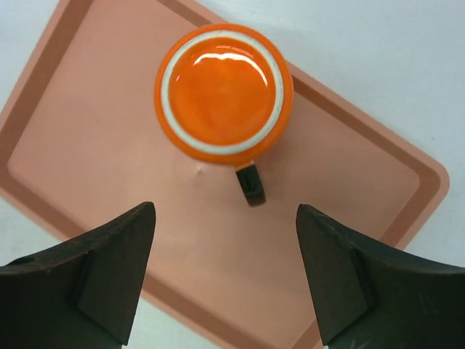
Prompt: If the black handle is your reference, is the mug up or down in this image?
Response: up

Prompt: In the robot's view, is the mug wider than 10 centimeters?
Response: no

